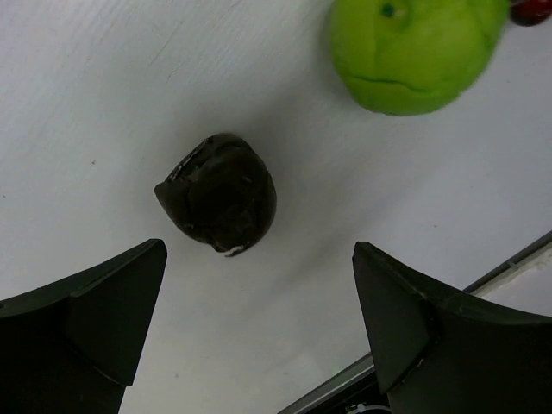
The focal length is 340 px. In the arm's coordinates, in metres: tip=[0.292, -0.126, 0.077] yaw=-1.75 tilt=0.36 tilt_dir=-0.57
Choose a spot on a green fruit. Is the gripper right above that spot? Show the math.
Green fruit: at (407, 55)
Spot straight below the gripper: (253, 223)
Error right in the image ≈ 0.056 m
Error up in the image ≈ 0.076 m
Image right, in the arm's axes = (cos(yaw), sin(yaw)) = (cos(-1.75), sin(-1.75)) = (-0.178, -0.984)
Image up, in the arm's axes = (-sin(yaw), cos(yaw)) = (0.984, -0.178)
Move = error right · image right + error up · image up = 0.056 · (-0.178, -0.984) + 0.076 · (0.984, -0.178) = (0.065, -0.069) m
New position = tip + move = (0.292, -0.126) + (0.065, -0.069) = (0.357, -0.195) m
Distance to move = √(0.065² + (-0.069)²) = 0.095 m
Lined up (within 0.02 m)? 0.095 ≥ 0.02, so no
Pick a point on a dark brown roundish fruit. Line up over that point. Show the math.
Dark brown roundish fruit: at (217, 196)
Spot straight below the gripper: (253, 223)
Error right in the image ≈ -0.016 m
Error up in the image ≈ 0.014 m
Image right, in the arm's axes = (cos(yaw), sin(yaw)) = (cos(-1.75), sin(-1.75)) = (-0.178, -0.984)
Image up, in the arm's axes = (-sin(yaw), cos(yaw)) = (0.984, -0.178)
Move = error right · image right + error up · image up = -0.016 · (-0.178, -0.984) + 0.014 · (0.984, -0.178) = (0.017, 0.013) m
New position = tip + move = (0.292, -0.126) + (0.017, 0.013) = (0.309, -0.113) m
Distance to move = √(0.017² + 0.013²) = 0.021 m
Lined up before the move (within 0.02 m)? 0.021 ≥ 0.02, so no
